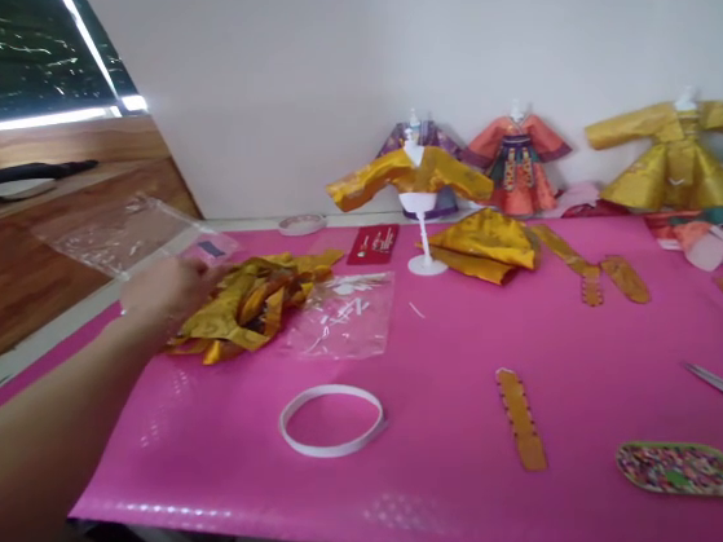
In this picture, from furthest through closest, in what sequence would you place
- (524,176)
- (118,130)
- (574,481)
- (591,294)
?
(118,130) → (524,176) → (591,294) → (574,481)

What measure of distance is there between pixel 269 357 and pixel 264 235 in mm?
379

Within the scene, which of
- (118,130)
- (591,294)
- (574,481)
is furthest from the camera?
(118,130)

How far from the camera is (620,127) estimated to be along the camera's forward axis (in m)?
0.56

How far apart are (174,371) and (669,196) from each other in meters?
0.80

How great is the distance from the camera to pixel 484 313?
0.49 m

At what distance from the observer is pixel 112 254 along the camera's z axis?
62.4cm

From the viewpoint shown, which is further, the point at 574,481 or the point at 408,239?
the point at 408,239

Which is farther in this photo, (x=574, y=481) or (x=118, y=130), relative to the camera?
(x=118, y=130)

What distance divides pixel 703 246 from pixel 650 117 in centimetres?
25.6

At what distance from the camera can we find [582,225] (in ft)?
2.06

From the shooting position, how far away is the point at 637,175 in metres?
0.57

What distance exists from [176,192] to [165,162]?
0.08m

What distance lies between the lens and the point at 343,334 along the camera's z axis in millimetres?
499

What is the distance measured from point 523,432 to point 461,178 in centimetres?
34.7

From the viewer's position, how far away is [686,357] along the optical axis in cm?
39.2

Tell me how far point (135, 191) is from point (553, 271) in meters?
0.73

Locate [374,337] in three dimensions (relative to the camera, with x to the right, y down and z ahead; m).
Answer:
(0.017, 0.095, 0.486)

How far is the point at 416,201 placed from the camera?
1.689 ft

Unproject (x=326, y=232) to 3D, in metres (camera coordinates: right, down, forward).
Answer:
(-0.066, -0.102, 0.784)

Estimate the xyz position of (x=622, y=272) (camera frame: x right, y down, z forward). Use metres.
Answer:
(0.344, 0.002, 0.516)

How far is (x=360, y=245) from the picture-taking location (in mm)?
695
